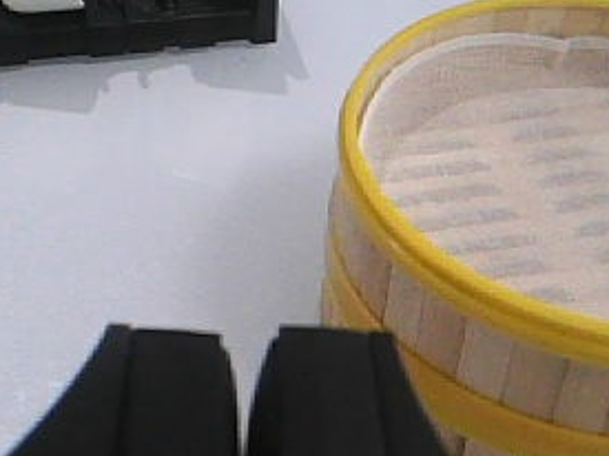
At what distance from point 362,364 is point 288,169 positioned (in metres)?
0.51

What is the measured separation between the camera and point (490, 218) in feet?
1.47

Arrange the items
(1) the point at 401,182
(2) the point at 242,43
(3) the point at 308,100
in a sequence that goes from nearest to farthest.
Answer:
(1) the point at 401,182 → (3) the point at 308,100 → (2) the point at 242,43

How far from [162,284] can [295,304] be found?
0.07 metres

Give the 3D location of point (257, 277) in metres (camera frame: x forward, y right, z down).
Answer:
(0.549, -0.024, 0.025)

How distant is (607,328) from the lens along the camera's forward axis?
14.23 inches

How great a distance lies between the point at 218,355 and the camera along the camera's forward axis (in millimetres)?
106

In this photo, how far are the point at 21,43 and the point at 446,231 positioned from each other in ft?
1.13

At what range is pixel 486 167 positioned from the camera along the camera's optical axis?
1.554ft

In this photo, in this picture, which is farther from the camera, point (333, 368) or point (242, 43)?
point (242, 43)

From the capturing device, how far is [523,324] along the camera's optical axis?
1.207ft

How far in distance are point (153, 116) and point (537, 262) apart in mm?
291

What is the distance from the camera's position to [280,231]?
22.67 inches

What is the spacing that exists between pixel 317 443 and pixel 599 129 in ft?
1.41

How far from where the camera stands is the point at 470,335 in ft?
1.27

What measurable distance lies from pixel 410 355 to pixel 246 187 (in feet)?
0.68

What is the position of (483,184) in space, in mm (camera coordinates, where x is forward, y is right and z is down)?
(464, 76, -18)

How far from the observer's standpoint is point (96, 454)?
3.46 inches

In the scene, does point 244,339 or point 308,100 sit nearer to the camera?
point 244,339

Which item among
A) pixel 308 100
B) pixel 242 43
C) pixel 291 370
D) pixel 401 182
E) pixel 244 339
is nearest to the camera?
pixel 291 370

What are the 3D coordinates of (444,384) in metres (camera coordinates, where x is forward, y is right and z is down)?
(0.411, 0.051, 0.058)

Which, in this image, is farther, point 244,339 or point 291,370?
point 244,339

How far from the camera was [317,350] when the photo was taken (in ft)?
0.36
